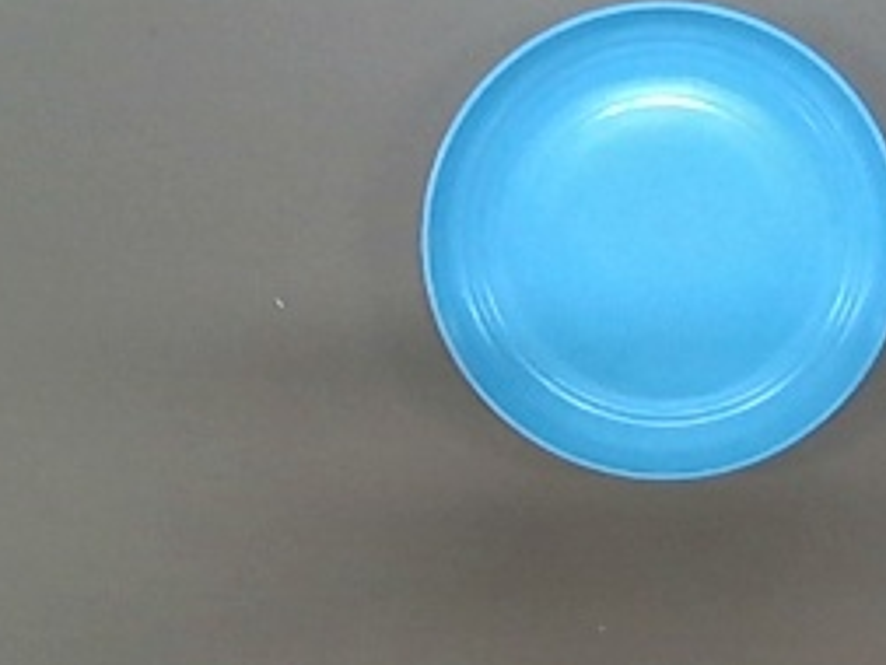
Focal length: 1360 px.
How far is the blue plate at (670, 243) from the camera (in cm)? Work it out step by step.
True size ≈ 19.8 cm
Edges: (494, 69), (836, 410)
Size in pixels = √((836 - 494)² + (410 - 69)²) = 483 px
Depth = focal length × true size / size in pixels = 1360 × 19.8 / 483 = 55.8 cm
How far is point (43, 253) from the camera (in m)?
0.58
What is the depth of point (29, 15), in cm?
56.3
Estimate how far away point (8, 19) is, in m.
0.56
